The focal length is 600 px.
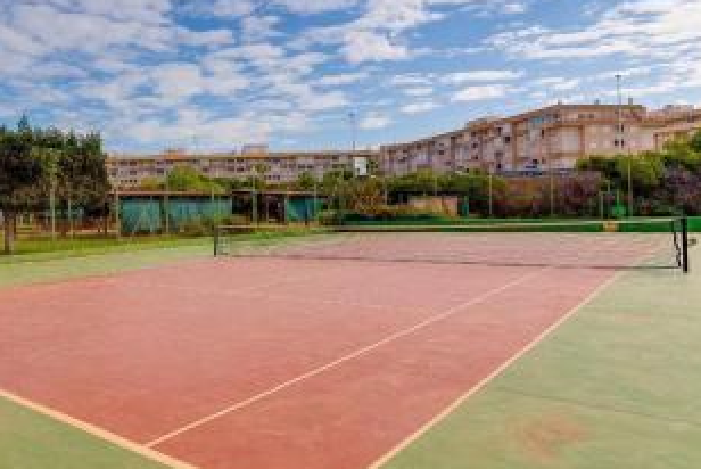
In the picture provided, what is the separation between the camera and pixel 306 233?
3238 centimetres

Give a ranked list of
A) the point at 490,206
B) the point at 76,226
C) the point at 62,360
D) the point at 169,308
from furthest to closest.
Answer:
the point at 490,206 → the point at 76,226 → the point at 169,308 → the point at 62,360

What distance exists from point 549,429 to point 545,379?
1386 millimetres

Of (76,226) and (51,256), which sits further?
(76,226)

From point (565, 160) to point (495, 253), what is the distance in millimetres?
60951

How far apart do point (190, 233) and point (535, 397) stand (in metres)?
25.8

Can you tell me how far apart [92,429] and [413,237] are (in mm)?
25878

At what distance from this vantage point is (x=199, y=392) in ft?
17.3

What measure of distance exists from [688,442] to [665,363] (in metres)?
2.32

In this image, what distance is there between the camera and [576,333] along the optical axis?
320 inches

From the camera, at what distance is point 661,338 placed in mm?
7881

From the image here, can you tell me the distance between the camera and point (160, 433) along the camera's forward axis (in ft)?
14.1

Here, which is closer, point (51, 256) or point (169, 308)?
point (169, 308)

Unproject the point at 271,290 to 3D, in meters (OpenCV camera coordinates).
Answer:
(-1.63, 1.11, 11.98)

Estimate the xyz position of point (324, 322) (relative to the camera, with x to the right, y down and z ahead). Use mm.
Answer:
(-433, 1241, 8664)

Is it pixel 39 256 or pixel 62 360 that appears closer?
pixel 62 360

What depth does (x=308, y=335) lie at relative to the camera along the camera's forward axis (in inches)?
305

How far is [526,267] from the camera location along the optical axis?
16.8 m

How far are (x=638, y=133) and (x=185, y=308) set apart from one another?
8337cm

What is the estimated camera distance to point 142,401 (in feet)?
16.4

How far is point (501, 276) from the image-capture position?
48.2 feet

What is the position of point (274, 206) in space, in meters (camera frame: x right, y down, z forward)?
(-5.39, -1.93, 40.60)

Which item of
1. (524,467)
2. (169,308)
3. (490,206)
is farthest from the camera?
(490,206)
